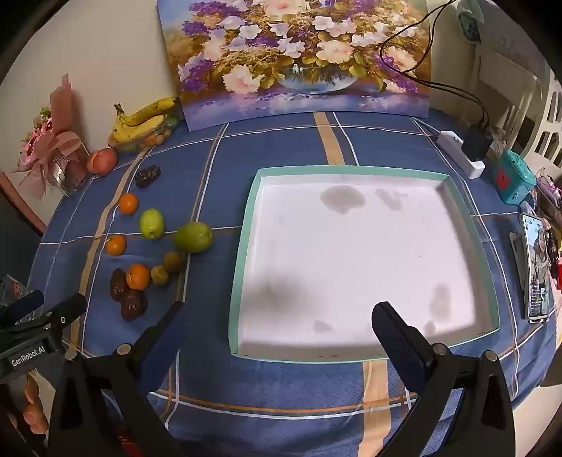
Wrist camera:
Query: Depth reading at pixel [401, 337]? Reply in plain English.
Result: From the lens, pixel [401, 337] is about 6.8 centimeters away.
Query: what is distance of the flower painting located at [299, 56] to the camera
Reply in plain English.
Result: The flower painting located at [299, 56] lies at roughly 31.1 centimeters from the camera.
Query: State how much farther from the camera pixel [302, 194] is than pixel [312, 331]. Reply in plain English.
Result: Pixel [302, 194] sits deeper in the scene than pixel [312, 331], by 8.8 centimeters.
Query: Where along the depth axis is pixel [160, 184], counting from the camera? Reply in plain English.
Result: The camera sees pixel [160, 184] at a depth of 33.9 centimeters.
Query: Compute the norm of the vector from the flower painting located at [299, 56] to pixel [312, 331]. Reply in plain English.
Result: Taking depth into account, the flower painting located at [299, 56] and pixel [312, 331] are 47.0 centimeters apart.
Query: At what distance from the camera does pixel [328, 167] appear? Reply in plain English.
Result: The image puts pixel [328, 167] at a depth of 26.7 centimeters.
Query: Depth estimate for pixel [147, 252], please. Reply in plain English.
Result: From where the picture was taken, pixel [147, 252] is about 26.6 centimeters away.
